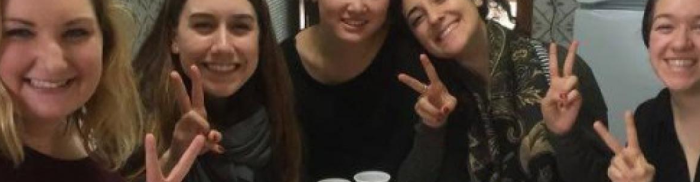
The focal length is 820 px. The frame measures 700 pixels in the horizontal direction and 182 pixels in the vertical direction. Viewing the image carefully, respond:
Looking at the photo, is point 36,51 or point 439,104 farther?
point 439,104

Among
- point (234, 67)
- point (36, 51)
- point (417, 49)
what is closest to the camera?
point (36, 51)

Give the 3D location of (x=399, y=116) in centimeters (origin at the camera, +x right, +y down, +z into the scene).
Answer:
(12, 6, 201)

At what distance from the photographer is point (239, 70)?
5.23 ft

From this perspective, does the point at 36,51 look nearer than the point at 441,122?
Yes

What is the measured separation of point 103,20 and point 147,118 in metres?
0.43

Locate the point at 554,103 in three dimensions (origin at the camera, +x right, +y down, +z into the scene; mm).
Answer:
(423, 26, 1690)

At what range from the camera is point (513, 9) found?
5509mm

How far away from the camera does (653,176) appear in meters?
1.59

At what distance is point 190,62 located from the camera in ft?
5.19

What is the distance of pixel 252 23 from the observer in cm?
159

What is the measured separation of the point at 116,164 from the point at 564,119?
2.92 feet

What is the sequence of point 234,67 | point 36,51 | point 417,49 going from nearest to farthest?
point 36,51
point 234,67
point 417,49

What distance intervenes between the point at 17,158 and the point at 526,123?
113 centimetres

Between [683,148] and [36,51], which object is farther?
[683,148]

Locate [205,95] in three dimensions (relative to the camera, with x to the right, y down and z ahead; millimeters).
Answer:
(-287, 8, 1644)

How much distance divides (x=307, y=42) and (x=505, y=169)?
572 millimetres

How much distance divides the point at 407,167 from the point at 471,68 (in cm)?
28

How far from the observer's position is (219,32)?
1.55 metres

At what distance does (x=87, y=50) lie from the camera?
109cm

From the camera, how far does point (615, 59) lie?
295cm

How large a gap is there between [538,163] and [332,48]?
1.84ft

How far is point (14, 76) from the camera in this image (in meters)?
1.04
